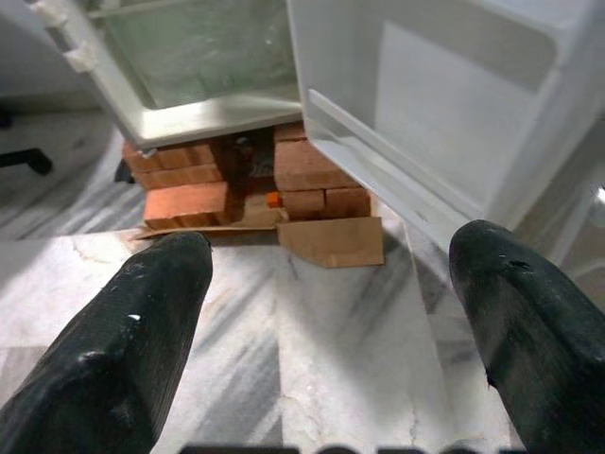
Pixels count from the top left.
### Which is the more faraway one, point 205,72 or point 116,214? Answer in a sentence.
Between point 205,72 and point 116,214, the one lying at greater depth is point 116,214.

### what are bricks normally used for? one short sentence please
they're normally used for building walls and other structures.

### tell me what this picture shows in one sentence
two dark gripper fingers reach over a pale marble-look floor toward stacked reddish bricks, a piece of brown cardboard and a white cabinet-like unit with its door open.

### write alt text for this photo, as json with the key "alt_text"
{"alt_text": "view between two black gripper fingers of reddish bricks and cardboard on a pale marble-look floor, beneath an open white unit"}

